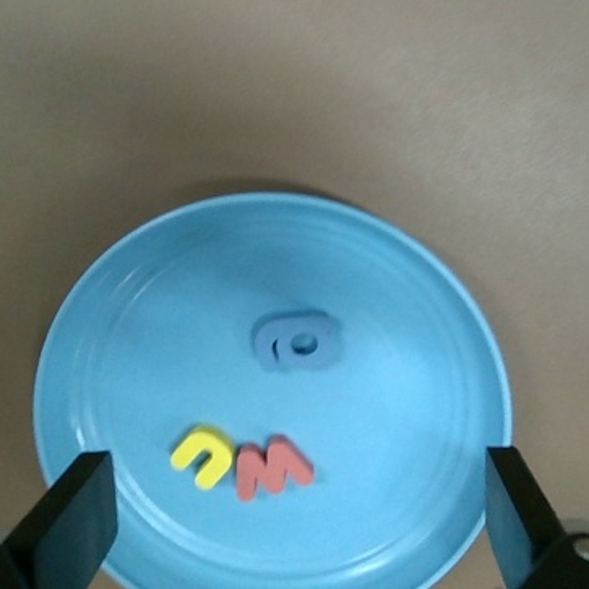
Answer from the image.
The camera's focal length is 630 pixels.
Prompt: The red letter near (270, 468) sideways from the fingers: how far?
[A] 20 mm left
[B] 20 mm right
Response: [A] 20 mm left

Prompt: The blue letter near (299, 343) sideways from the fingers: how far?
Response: 7 mm left

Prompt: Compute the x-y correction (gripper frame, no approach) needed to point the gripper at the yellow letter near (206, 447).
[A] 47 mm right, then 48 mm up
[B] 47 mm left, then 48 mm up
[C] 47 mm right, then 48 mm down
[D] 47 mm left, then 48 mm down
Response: [D] 47 mm left, then 48 mm down

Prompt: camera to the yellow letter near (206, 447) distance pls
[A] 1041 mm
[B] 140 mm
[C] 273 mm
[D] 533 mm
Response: [C] 273 mm

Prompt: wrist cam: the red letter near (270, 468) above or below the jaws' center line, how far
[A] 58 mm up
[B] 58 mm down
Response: [B] 58 mm down

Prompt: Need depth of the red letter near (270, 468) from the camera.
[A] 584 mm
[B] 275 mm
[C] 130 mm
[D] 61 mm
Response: [B] 275 mm

